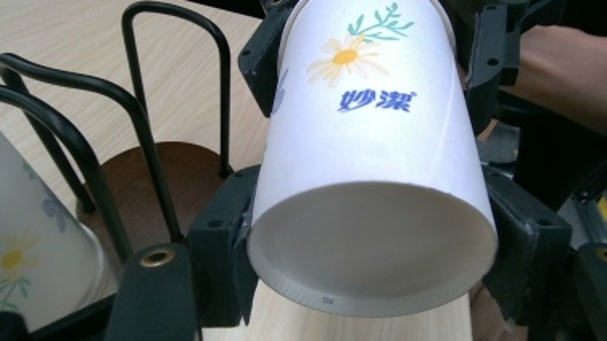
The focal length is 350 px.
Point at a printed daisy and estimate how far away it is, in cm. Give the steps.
Pixel: (350, 60)
Endpoints: (308, 68), (374, 52)
Span in the image = √((374 - 308)² + (68 - 52)²) = 68 px
True span ≈ 1.5 cm
Distance = focal length × true span / span in the image = 350 × 1.5 / 68 = 7.7 cm
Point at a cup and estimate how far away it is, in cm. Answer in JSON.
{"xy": [371, 240], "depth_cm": 6.8}
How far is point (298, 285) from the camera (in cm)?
8.1
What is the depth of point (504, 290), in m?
0.073
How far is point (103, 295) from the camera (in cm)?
16.2
